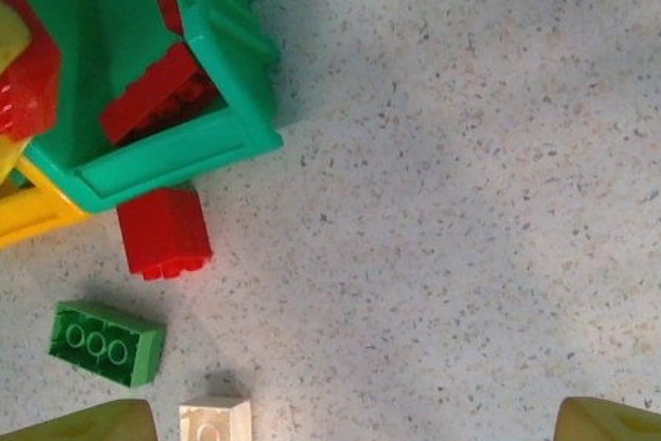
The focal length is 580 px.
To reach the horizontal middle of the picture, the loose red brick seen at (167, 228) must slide right.
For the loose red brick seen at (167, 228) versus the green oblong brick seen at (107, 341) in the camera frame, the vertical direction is up.
